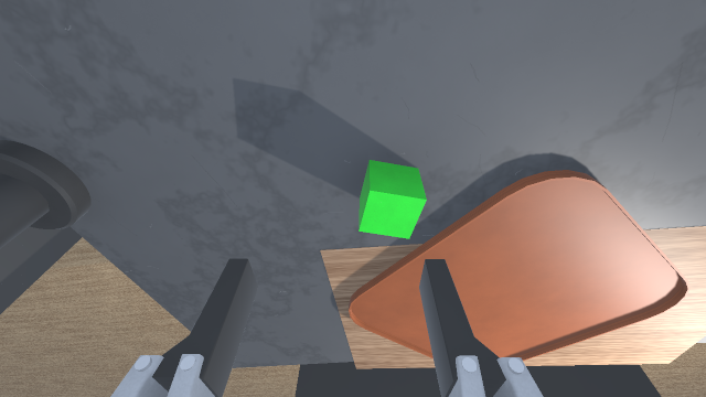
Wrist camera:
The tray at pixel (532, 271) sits 32.2 cm from the camera.
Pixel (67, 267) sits 150.1 cm from the camera.
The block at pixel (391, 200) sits 21.3 cm from the camera.
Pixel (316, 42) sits 18.8 cm from the camera.
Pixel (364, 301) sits 37.2 cm from the camera.
